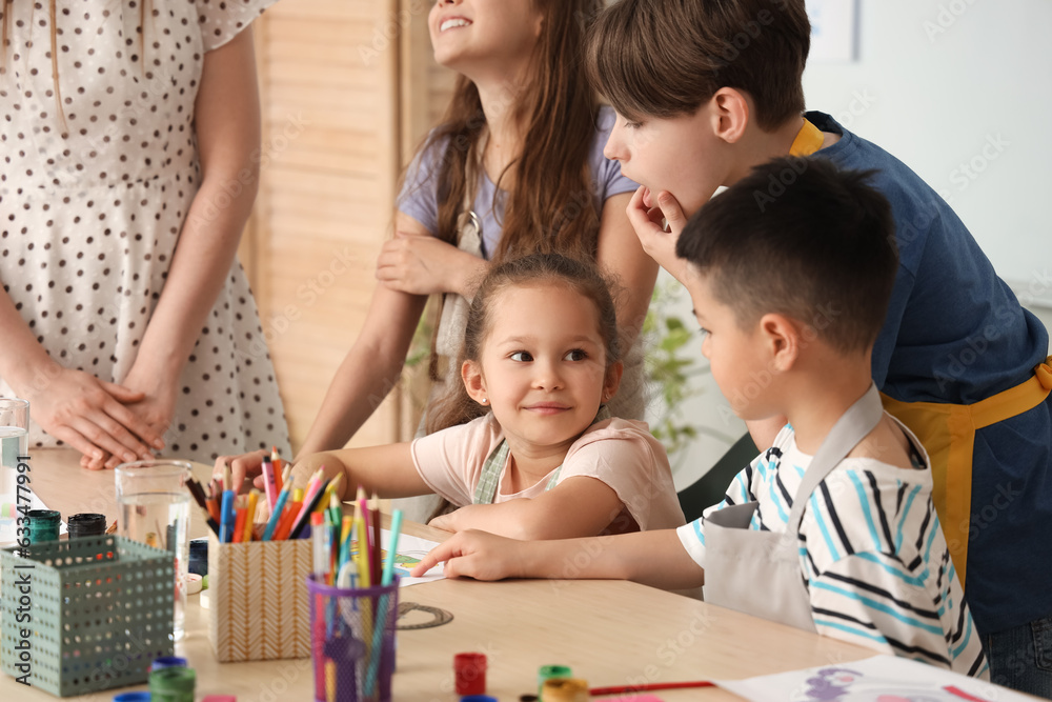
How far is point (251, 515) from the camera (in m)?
2.145
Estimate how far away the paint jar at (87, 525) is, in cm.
235.9
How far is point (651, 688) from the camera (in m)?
2.063
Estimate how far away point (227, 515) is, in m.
2.140
